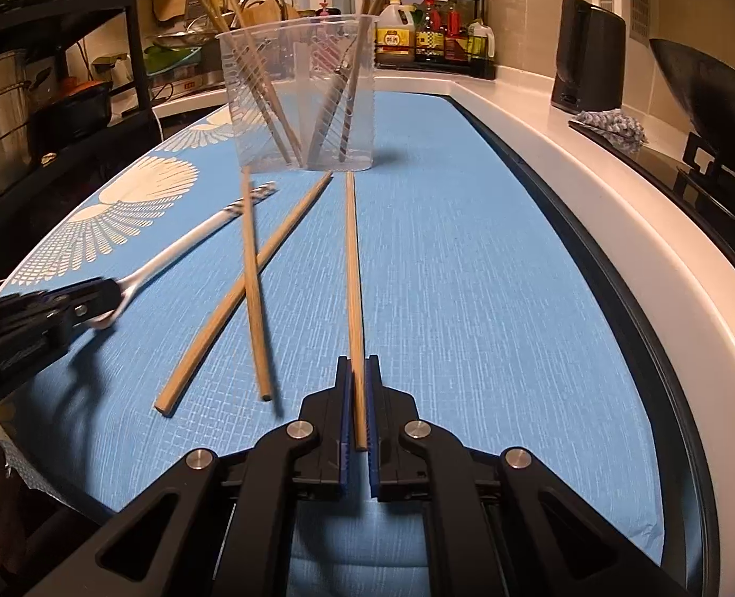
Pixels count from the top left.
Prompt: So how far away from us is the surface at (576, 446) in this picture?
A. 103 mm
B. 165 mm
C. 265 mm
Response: A

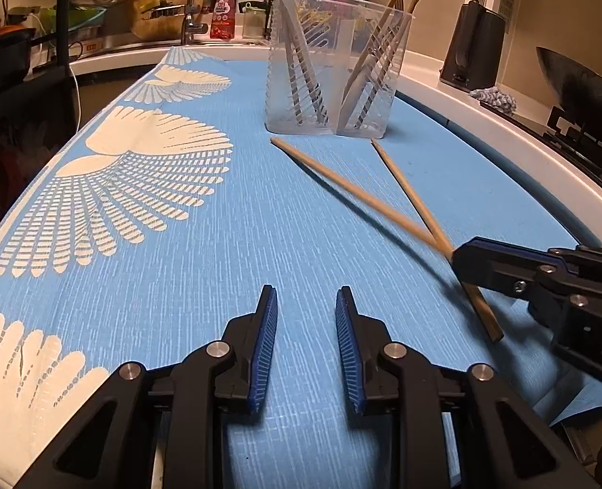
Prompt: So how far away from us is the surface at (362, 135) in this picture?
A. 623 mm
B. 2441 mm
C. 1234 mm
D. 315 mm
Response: D

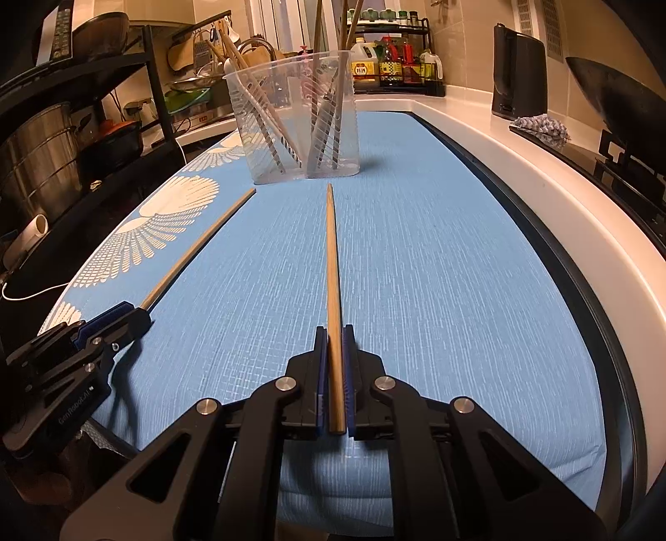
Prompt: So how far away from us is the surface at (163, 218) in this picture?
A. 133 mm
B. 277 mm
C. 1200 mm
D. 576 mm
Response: B

